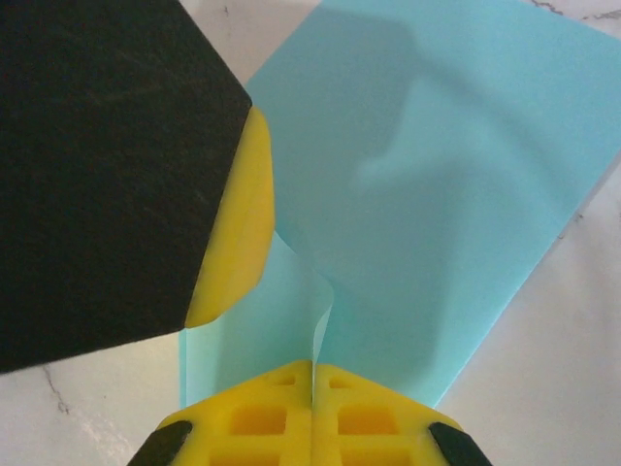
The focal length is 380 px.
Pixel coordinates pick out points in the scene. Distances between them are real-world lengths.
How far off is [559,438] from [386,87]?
10.2cm

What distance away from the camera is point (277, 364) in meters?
0.098

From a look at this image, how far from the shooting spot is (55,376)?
103 mm

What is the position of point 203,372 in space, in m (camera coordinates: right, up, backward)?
(-0.028, -0.036, -0.100)

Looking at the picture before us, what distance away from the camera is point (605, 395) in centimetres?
9.0

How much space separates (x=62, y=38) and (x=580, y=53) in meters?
0.130

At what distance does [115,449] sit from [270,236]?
0.070m

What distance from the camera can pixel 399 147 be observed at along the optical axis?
110mm

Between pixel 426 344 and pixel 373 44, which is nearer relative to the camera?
pixel 426 344

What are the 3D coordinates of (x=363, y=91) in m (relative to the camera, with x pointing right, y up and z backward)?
(0.016, 0.044, -0.116)

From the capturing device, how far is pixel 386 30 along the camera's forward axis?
4.72 inches

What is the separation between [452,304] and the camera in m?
0.098

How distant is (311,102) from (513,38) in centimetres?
6.3

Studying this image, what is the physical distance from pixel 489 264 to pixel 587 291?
0.025m

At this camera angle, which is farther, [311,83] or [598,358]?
[311,83]

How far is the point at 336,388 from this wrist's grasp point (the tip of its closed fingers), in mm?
17

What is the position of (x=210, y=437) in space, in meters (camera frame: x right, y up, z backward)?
(-0.016, -0.032, -0.060)

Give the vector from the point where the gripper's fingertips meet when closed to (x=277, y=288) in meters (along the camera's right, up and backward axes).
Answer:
(-0.009, 0.022, -0.010)

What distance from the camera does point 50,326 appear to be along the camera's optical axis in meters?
0.041

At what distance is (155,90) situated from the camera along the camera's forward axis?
0.048 metres

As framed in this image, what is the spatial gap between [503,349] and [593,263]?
0.033m

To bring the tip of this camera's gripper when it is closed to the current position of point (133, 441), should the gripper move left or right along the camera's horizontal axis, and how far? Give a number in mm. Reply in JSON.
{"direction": "left", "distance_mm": 46}

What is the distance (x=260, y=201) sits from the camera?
2.58 inches

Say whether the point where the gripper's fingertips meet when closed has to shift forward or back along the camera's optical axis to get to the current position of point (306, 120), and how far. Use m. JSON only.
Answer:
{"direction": "forward", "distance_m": 0.022}
